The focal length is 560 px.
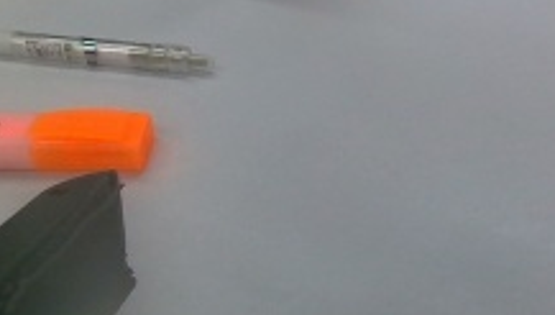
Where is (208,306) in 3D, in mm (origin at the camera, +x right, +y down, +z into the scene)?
(-20, 44, 167)

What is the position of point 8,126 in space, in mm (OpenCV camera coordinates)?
(-98, -11, 209)

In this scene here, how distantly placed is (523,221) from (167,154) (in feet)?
0.434

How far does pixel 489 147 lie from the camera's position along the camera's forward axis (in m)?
0.214

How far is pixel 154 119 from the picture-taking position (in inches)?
9.19

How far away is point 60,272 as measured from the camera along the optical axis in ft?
0.243

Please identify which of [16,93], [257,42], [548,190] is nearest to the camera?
[548,190]

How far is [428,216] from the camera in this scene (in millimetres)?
189

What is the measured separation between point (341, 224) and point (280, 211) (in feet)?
0.072

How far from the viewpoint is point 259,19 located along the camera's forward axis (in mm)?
293

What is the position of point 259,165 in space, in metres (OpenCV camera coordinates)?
(-0.006, 0.003, 0.211)

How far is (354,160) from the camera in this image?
0.211m

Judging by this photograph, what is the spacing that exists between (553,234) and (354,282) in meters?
0.071

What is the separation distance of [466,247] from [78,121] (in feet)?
0.479

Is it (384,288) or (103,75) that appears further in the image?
(103,75)

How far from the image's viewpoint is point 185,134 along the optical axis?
22.5 centimetres

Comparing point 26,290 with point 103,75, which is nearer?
point 26,290

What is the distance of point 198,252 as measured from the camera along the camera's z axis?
182 millimetres

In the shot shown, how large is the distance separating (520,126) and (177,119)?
0.463 ft

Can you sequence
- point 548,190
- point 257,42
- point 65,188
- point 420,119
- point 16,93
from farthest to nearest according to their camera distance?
1. point 257,42
2. point 16,93
3. point 420,119
4. point 548,190
5. point 65,188

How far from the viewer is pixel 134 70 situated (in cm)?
26.0
